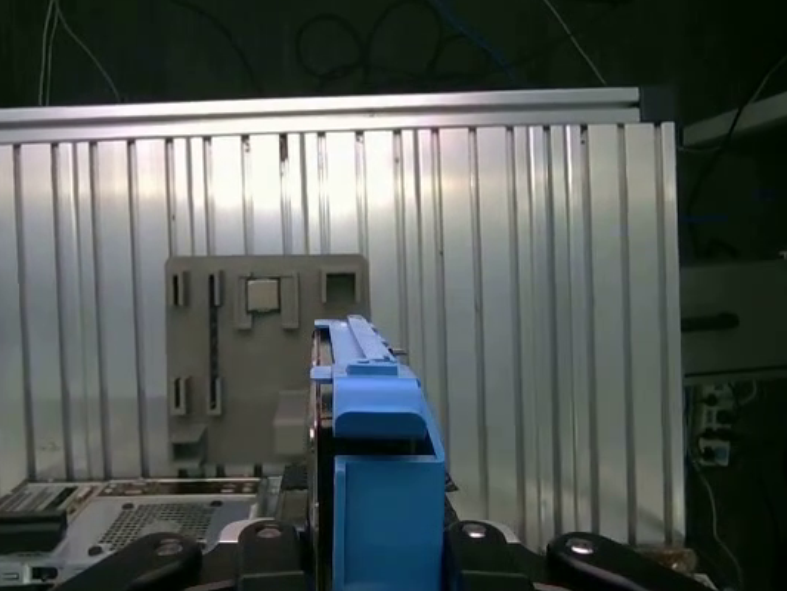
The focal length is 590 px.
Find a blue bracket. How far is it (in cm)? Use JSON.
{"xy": [387, 495], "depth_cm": 10.8}
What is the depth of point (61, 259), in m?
0.613
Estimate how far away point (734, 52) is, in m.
1.466
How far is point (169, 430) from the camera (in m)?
0.592
